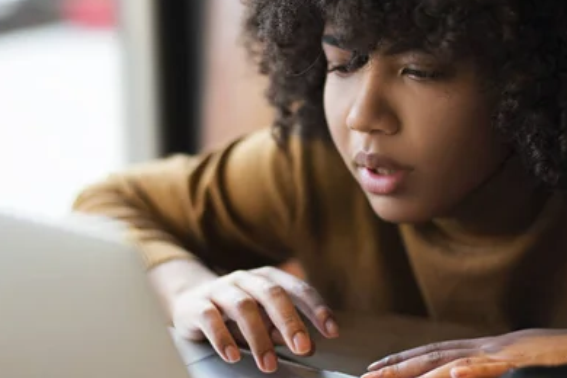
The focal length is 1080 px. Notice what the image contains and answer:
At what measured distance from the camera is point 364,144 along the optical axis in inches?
37.3

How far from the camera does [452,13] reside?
2.87 feet

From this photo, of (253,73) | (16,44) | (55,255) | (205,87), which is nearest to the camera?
(55,255)

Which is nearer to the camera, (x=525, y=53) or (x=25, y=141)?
(x=525, y=53)

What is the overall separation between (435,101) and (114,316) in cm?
40

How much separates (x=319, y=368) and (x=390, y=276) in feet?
1.04

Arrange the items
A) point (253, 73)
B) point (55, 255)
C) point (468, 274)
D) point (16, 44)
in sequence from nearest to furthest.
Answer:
1. point (55, 255)
2. point (468, 274)
3. point (253, 73)
4. point (16, 44)

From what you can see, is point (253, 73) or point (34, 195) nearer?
point (253, 73)

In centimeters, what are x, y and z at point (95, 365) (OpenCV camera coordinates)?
(-12, 11, 66)

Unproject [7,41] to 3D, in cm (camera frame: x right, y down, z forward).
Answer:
(-54, -29, 212)

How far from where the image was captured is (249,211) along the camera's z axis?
4.01 ft

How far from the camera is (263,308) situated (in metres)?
0.91

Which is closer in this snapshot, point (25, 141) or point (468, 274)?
point (468, 274)

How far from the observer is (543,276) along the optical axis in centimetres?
110

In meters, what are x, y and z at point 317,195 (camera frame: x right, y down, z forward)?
(0.04, 0.01, 1.20)

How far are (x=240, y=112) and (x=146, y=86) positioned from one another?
0.72 ft

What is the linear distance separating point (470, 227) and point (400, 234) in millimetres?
98

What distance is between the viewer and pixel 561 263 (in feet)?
3.57

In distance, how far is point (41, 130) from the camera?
7.38 ft

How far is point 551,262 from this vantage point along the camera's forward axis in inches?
42.9

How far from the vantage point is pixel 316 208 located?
1207 millimetres

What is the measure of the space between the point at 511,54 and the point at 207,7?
0.95 meters

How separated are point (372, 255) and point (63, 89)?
132 cm
